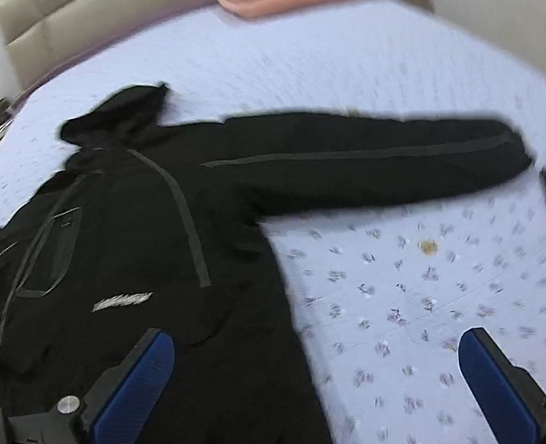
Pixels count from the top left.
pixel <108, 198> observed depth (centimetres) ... 50.6
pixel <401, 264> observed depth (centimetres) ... 34.7
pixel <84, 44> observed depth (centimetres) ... 134.5
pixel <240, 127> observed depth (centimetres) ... 54.3
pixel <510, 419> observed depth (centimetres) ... 6.0
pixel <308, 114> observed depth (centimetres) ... 52.8
